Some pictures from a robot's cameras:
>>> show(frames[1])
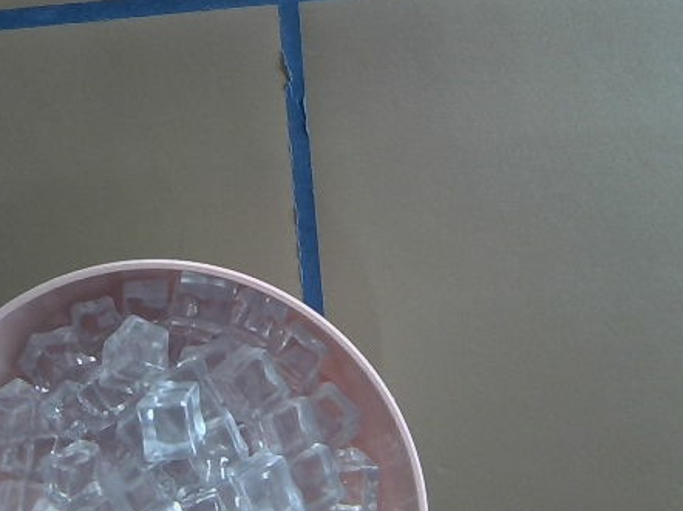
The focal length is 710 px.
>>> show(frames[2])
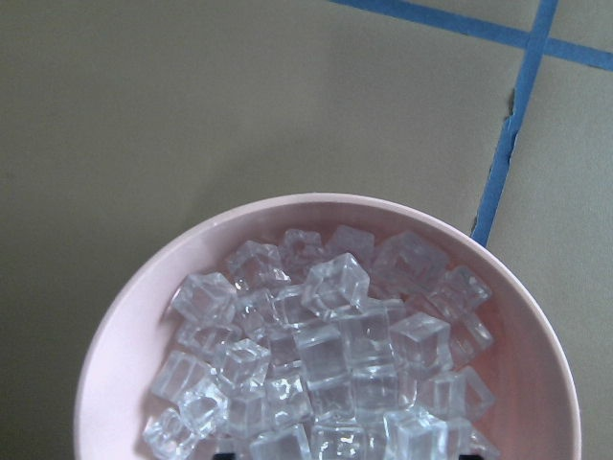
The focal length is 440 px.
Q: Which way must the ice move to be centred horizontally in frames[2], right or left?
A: Right
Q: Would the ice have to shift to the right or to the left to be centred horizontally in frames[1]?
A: Right
